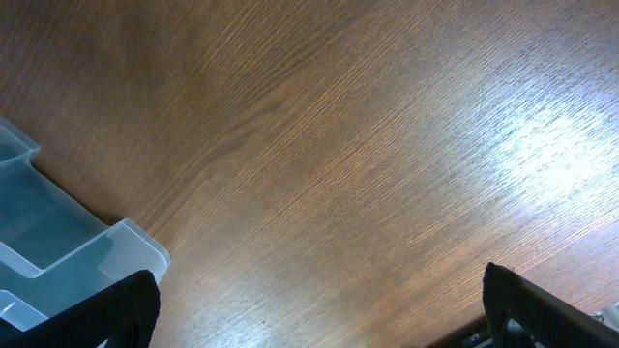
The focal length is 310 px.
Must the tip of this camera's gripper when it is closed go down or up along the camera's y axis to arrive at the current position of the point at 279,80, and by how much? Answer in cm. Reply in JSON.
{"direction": "up", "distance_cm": 11.2}

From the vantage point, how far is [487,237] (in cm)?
30.0

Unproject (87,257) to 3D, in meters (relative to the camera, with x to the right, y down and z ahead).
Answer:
(-0.204, 0.079, 0.289)

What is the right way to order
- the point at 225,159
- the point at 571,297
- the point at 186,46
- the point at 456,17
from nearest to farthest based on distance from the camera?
1. the point at 456,17
2. the point at 186,46
3. the point at 225,159
4. the point at 571,297

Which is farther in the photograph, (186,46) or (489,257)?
(489,257)

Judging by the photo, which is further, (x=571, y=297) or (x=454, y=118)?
(x=571, y=297)

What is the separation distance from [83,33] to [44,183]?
158mm

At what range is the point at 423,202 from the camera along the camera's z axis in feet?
0.959

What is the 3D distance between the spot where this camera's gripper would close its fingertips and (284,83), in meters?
0.201

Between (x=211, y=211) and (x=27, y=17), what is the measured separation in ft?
0.734

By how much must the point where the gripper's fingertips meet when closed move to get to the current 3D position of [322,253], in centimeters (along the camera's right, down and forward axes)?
(1.7, 4.9, 22.9)

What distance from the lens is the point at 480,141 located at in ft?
0.875

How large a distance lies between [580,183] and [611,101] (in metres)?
0.071

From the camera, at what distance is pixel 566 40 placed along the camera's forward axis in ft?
0.763

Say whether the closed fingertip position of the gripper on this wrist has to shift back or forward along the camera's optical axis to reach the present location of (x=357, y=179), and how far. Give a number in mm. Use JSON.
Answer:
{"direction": "forward", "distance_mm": 194}

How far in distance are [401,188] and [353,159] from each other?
54 millimetres

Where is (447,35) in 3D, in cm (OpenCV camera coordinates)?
(10.7, -10.5, 23.8)

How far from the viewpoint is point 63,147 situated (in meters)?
0.304

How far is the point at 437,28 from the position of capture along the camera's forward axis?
0.237 metres

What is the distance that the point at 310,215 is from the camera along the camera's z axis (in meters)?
0.308

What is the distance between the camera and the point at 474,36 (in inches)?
9.32

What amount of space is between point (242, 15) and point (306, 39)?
0.053 m

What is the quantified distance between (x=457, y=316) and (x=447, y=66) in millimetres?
265

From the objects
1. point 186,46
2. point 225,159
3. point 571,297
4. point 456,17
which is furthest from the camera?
point 571,297

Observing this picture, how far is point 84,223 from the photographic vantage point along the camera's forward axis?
0.318 meters

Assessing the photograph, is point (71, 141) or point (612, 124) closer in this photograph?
point (612, 124)

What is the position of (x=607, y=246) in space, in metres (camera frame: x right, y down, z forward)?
(0.284, 0.069, 0.293)
